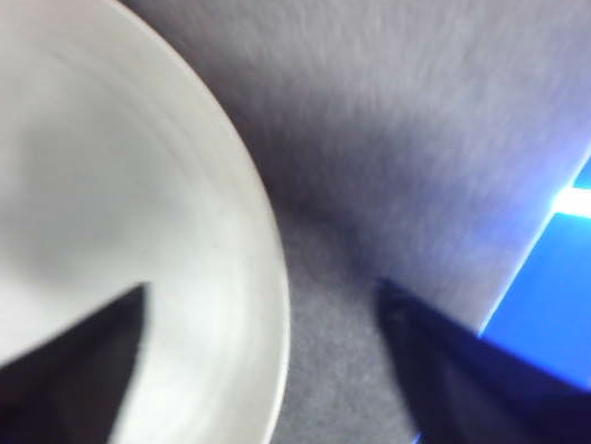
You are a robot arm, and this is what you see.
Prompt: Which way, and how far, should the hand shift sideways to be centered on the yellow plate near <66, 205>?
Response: Close to 6cm left.

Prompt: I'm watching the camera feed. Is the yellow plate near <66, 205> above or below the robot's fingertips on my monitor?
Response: The yellow plate near <66, 205> appears above the robot's fingertips in the image.

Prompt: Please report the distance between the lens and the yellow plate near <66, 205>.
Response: I'd estimate 15cm.

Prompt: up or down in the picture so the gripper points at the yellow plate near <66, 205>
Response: It's up.

